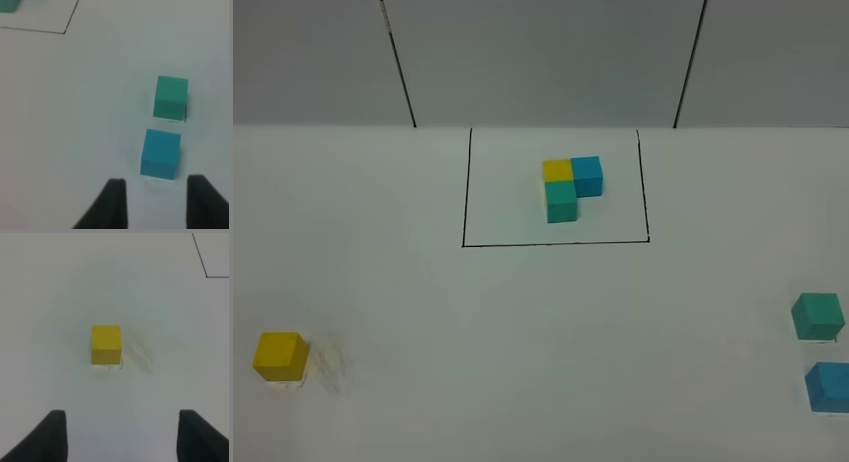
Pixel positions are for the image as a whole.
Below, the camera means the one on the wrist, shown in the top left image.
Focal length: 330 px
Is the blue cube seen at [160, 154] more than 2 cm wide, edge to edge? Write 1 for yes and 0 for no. 1
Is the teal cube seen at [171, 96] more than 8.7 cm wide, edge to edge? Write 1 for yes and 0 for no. 0
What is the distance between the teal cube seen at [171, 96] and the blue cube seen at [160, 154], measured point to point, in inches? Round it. 3 in
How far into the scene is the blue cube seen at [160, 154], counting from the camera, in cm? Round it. 36 cm
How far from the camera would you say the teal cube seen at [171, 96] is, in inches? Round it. 16 in
